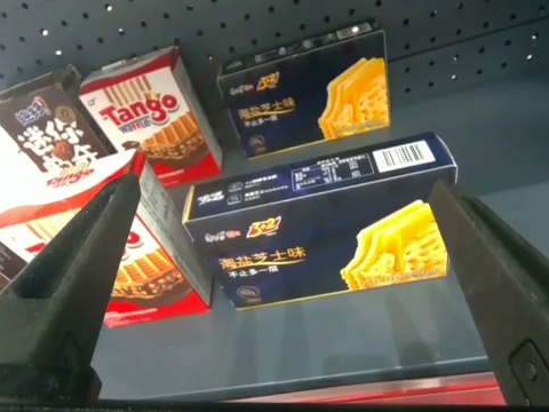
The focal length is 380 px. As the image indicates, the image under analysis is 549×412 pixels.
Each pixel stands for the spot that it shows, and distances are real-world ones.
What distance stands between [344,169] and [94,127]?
0.925 ft

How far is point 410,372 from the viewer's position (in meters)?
0.235

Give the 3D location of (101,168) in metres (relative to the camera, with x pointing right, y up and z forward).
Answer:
(-0.108, 0.023, 0.230)

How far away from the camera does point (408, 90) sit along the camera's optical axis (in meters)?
0.421

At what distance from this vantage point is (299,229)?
0.758 ft

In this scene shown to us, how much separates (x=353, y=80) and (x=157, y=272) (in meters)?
0.257

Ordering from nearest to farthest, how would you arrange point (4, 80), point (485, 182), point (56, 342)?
point (56, 342), point (485, 182), point (4, 80)

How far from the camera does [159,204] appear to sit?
0.795 feet

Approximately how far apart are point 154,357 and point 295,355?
4.39 inches

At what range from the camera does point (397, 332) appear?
25.5 centimetres

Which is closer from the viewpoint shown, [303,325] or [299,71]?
[303,325]

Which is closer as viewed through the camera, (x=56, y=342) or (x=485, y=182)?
(x=56, y=342)

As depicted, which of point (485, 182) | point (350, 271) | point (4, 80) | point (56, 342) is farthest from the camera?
point (4, 80)

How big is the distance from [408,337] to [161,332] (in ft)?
0.615

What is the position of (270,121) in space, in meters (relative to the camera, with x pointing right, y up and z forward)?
(-0.004, 0.088, 0.398)

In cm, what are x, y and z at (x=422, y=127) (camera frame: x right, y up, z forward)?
(15.3, 8.1, 39.5)

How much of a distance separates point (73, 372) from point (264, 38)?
0.363 meters

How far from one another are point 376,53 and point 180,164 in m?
0.226

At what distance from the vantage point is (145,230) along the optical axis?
0.746 ft

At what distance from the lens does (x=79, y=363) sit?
0.268 ft

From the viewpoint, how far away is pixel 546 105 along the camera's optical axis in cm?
37.2

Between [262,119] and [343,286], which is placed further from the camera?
[262,119]

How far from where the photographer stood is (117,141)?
377mm
